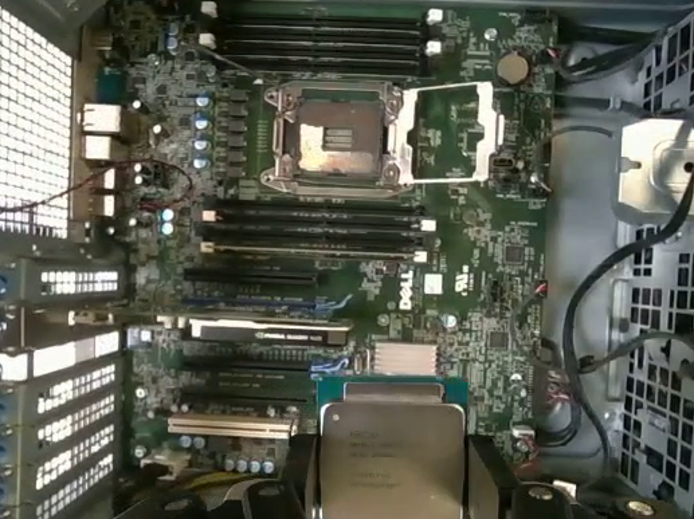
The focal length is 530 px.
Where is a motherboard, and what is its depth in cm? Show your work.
Position in the image: (330, 212)
Endpoints: (110, 232), (542, 246)
Size in pixels = √((542 - 110)² + (246 - 232)²) = 432 px
Physical size ≈ 29.5 cm
Distance = focal length · physical size / size in pixels = 530 · 29.5 / 432 = 36.2 cm
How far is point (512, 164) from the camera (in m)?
0.349
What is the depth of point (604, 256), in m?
0.374
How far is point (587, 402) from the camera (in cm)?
33.9
